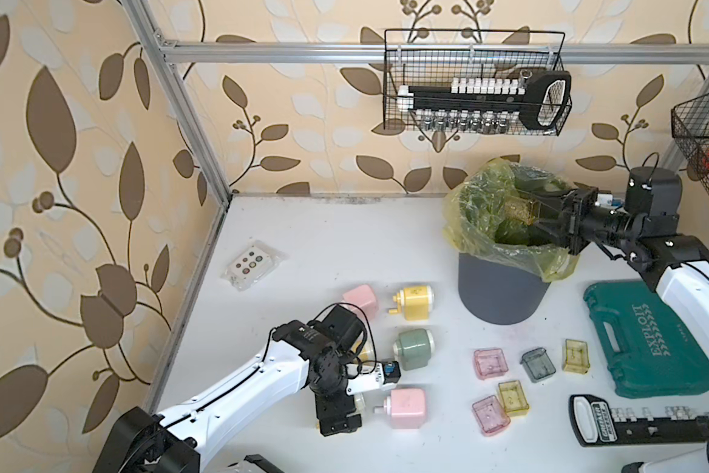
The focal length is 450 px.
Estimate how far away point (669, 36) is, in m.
0.918
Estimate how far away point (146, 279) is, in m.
0.930
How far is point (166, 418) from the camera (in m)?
0.451
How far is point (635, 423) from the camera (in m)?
0.845
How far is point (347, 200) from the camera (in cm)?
122.0
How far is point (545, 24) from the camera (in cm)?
90.1
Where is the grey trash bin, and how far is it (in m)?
(493, 294), 1.009 m
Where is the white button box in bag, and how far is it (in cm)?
(254, 260), 105.1 cm
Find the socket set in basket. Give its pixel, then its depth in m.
(541, 100), 0.850 m
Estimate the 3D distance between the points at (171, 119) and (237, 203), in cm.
27.9
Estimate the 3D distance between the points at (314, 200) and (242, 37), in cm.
43.6
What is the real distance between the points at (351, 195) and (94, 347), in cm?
68.1
